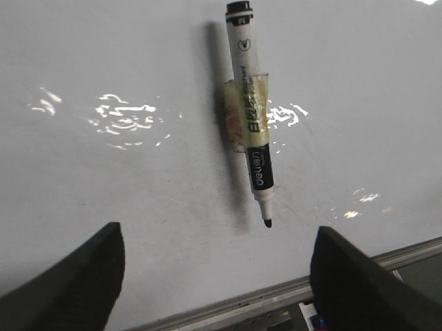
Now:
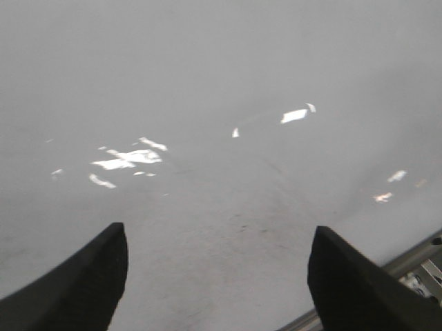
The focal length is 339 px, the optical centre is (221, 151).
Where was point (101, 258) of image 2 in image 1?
on the gripper
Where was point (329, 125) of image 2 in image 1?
[368, 100]
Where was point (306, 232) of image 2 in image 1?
[316, 201]
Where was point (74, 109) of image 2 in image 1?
out of view
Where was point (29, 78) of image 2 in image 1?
out of view
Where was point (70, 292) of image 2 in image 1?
on the gripper
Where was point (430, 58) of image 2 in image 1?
out of view
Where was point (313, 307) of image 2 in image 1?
[298, 277]
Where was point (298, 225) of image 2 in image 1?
[309, 191]
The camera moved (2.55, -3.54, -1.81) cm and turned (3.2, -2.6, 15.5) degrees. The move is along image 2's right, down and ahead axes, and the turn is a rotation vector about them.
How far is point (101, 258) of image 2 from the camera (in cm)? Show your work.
Same point in image 1: it moves with the camera, so can't triangulate
Depth by eye ≈ 8.8 cm
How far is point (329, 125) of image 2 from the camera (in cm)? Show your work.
Same point in image 1: (368, 100)
Lens distortion: small
Without the rotation = (368, 100) rotated by (-3.2, 2.6, -15.5) degrees = (368, 78)
Parallax in y = 78 - 125 = -47 px
Pixels from centre = 78 - 151 = -73 px
Depth = (focal length × move down - pixels from centre × move ahead) / parallax = (339 × (-3.54) - (-73) × (-1.81)) / (-47) = (-1200.06 - 132.13) / (-47) = -1332.19 / (-47) = 28.3 cm
